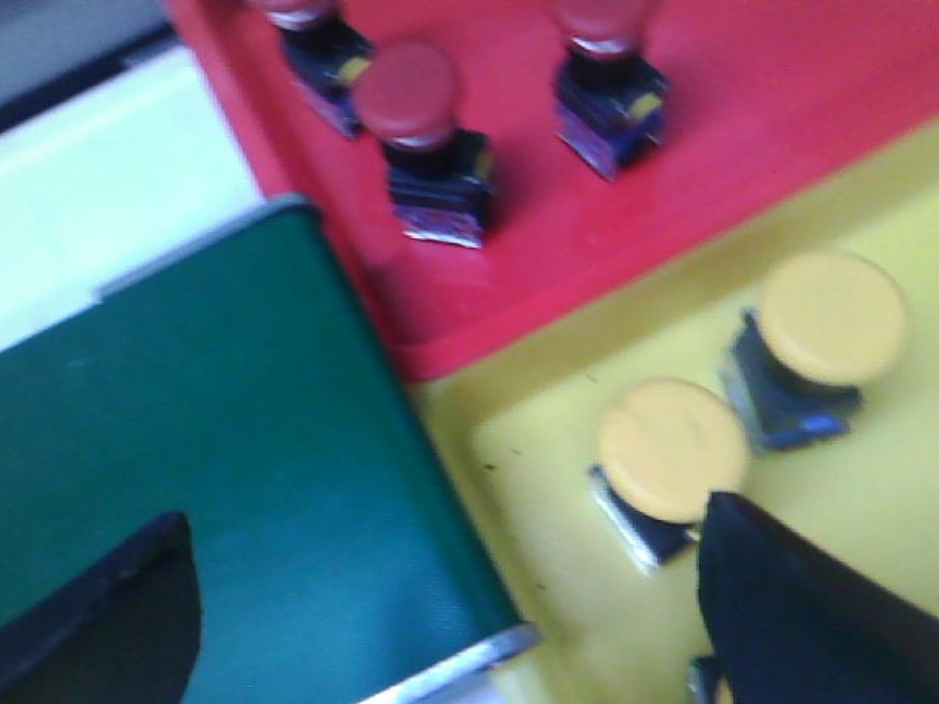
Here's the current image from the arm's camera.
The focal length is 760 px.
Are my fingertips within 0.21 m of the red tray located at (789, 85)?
No
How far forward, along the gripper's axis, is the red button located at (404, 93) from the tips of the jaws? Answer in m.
About 0.173 m
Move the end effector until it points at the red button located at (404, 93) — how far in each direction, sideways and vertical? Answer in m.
Left: 0.016 m; up: 0.062 m
